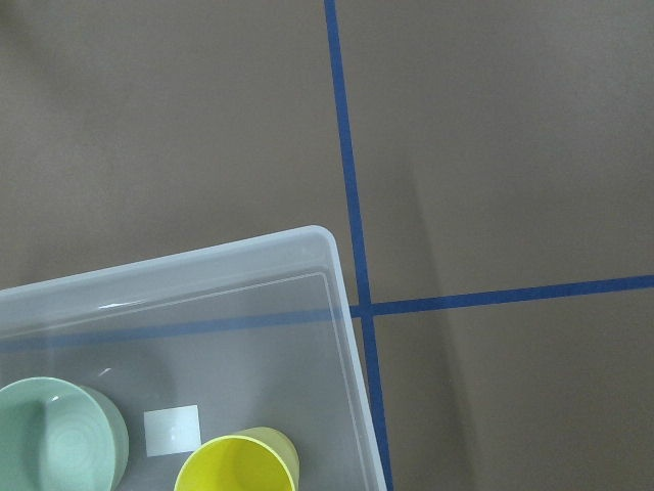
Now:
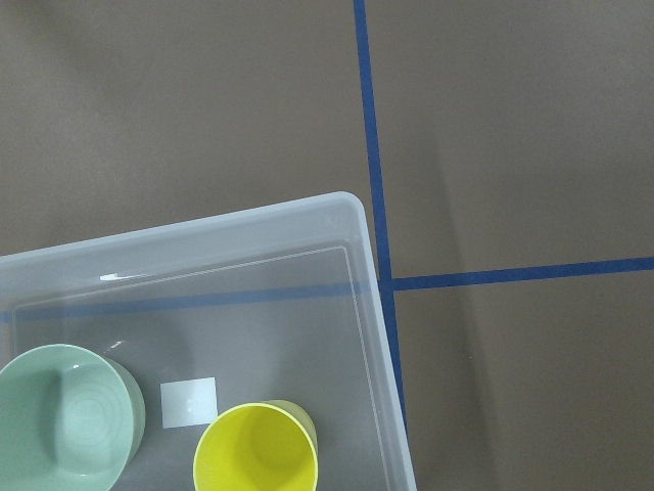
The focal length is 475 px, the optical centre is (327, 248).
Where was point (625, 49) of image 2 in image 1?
[596, 72]
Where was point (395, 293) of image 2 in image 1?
[375, 317]
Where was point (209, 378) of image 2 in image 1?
[192, 406]
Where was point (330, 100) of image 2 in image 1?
[307, 128]
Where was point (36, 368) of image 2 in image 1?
[19, 401]
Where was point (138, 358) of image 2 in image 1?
[121, 388]
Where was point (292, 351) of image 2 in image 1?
[274, 378]
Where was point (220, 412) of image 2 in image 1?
[202, 441]
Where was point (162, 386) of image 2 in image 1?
[146, 414]
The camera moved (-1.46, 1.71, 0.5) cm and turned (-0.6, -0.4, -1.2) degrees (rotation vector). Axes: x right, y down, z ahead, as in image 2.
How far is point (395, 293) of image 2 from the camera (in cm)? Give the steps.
Same point in image 1: (375, 317)
Lens distortion: small
Corrected for the turn = (375, 317) rotated by (0.6, 0.4, 1.2) degrees = (377, 313)
Disparity in y = 313 - 293 = 20 px
Pixels from centre = 313 - 248 = 65 px
Depth = (focal length * move down - pixels from centre * move ahead) / disparity = (475 * 1.71 - 65 * 0.5) / 20 = (812.25 - 32.5) / 20 = 779.75 / 20 = 39.0 cm
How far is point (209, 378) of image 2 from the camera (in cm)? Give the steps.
Same point in image 1: (192, 406)
Lens distortion: small
Corrected for the turn = (192, 406) rotated by (0.6, 0.4, 1.2) degrees = (193, 397)
Disparity in y = 397 - 378 = 19 px
Pixels from centre = 397 - 248 = 149 px
Depth = (focal length * move down - pixels from centre * move ahead) / disparity = (475 * 1.71 - 149 * 0.5) / 19 = (812.25 - 74.5) / 19 = 737.75 / 19 = 38.8 cm
